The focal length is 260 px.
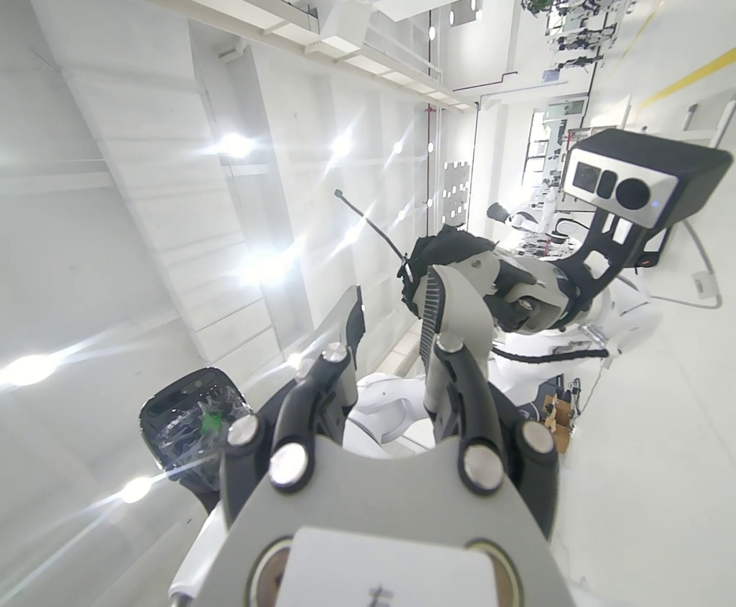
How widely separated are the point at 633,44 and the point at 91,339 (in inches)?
361.08

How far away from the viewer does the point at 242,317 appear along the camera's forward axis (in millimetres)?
4896

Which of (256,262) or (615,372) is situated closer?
(615,372)

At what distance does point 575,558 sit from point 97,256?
678.5 centimetres

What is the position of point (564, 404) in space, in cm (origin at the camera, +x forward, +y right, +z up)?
(385.3, 261.8, -181.8)

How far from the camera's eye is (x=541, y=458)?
2.45 inches

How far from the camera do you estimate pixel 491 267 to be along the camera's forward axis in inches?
5.78

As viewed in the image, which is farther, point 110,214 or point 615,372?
point 110,214

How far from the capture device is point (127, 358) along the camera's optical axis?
12.749 ft

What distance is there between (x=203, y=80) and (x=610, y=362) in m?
6.838

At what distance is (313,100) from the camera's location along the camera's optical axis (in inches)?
195.37

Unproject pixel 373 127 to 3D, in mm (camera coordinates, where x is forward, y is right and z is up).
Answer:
(6265, -415, 3822)

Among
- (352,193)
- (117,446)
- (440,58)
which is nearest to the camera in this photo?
(117,446)

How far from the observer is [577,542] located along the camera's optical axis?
2.694 m

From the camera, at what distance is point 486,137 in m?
7.228

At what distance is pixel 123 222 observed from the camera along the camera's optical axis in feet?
11.978

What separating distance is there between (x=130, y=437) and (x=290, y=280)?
11.268 feet

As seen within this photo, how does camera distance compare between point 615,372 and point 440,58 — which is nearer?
point 615,372

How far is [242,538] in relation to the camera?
0.051 meters

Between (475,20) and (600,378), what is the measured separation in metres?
8.402

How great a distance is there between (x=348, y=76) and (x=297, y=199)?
114.29 inches

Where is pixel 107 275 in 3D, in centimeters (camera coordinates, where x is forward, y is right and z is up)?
(363.4, -400.2, 12.1)

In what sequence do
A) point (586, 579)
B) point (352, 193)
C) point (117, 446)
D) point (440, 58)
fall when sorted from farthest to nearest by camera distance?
point (440, 58) > point (352, 193) > point (117, 446) > point (586, 579)
